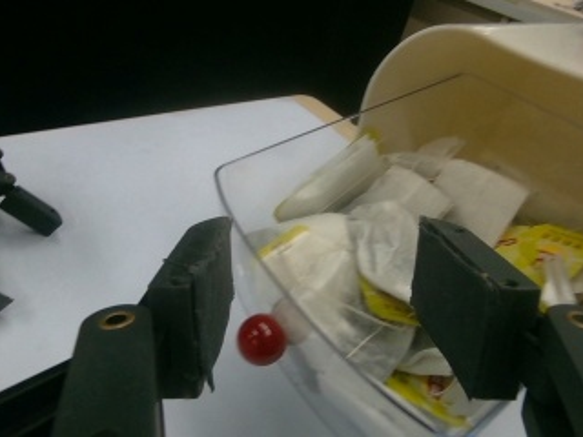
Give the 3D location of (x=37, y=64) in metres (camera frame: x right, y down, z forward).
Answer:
(-0.434, -0.263, 0.667)

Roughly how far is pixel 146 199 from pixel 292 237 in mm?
241

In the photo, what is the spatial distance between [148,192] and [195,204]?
4.6 cm

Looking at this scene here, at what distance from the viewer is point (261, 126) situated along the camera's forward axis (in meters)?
0.501

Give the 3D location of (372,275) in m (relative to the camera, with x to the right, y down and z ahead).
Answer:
(0.029, 0.021, 0.143)

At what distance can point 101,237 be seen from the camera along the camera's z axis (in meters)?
0.315

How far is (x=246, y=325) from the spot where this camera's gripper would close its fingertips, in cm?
4.2

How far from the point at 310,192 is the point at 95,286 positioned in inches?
7.41

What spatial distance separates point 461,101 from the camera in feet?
0.681

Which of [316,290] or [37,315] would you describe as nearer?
[316,290]

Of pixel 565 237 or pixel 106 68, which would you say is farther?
pixel 106 68

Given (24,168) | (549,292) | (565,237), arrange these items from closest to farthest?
(549,292)
(565,237)
(24,168)

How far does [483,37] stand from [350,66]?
110.5cm

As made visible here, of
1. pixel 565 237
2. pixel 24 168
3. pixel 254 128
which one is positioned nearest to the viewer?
pixel 565 237

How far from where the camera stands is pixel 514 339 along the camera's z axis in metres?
0.072

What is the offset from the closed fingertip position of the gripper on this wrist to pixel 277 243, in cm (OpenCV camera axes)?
(-1.3, 0.4, 4.8)

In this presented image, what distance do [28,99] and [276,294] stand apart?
0.752 meters

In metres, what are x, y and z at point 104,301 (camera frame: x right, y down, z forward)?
(-0.129, 0.058, 0.273)

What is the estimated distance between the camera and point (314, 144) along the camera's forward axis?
0.181 metres

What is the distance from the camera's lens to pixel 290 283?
0.495 ft

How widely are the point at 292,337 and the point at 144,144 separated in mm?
354

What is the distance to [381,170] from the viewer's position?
194 mm

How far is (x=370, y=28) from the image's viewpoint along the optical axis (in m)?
1.134

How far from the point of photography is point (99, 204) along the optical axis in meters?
0.344

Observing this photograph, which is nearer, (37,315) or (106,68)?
(37,315)

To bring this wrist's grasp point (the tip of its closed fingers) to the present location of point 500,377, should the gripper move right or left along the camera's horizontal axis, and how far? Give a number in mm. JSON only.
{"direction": "right", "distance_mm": 31}

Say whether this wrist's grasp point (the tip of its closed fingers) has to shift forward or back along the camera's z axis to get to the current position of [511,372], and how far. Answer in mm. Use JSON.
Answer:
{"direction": "back", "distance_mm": 39}
